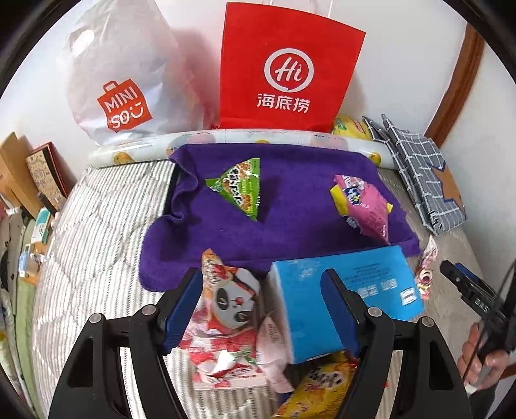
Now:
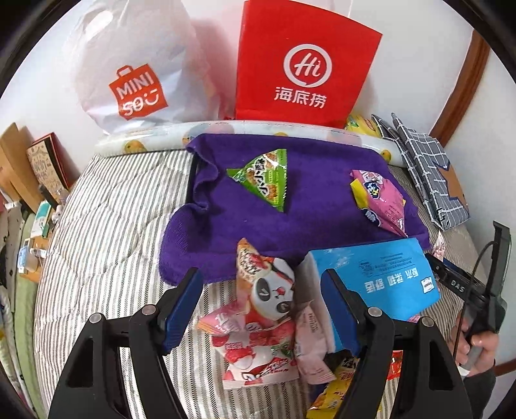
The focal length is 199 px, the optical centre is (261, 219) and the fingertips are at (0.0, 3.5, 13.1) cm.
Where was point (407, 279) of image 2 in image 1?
[382, 291]
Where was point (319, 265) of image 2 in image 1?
[281, 276]
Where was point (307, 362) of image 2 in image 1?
[267, 371]
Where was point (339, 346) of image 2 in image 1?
[298, 358]
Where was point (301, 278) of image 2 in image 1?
[269, 288]
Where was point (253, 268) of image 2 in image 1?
[214, 278]
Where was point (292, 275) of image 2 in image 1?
[256, 285]
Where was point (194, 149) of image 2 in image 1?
[176, 160]
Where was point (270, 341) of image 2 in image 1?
[231, 348]
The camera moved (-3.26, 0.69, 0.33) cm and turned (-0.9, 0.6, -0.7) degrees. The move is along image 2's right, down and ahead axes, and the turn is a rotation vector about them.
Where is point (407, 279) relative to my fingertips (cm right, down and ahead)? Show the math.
Match in image 1: (382, 291)
Lens distortion: too large to triangulate
Depth ≈ 14.9 cm
Right of the camera ≈ 14.2 cm
Down from the camera ≈ 5.9 cm
From the fingertips = (right, down, depth) - fingertips = (14.2, 5.9, 14.9) - (0.0, 3.5, 13.1) = (14.2, 2.4, 1.8) cm
Is that point where the fingertips would close? no
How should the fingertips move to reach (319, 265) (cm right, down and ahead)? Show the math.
Match in image 1: (281, 276)
Lens distortion: small
Without the rotation = (281, 276) rotated by (0.9, -0.6, 0.7) degrees = (278, 273)
Shift in x = 278 - 319 = -41 px
Pixels from centre = 278 - 261 = 17 px
Depth = (focal length * move right - pixels from centre * move ahead) / shift = (199 * (-3.26) - 17 * 0.33) / (-41) = (-648.74 - 5.61) / (-41) = -654.35 / (-41) = 16.0 cm
Right of the camera ≈ 4.8 cm
Down from the camera ≈ 3.9 cm
From the fingertips = (right, down, depth) - fingertips = (4.8, 3.9, 16.0) - (0.0, 3.5, 13.1) = (4.8, 0.4, 2.9) cm
Is that point where the fingertips would close? no
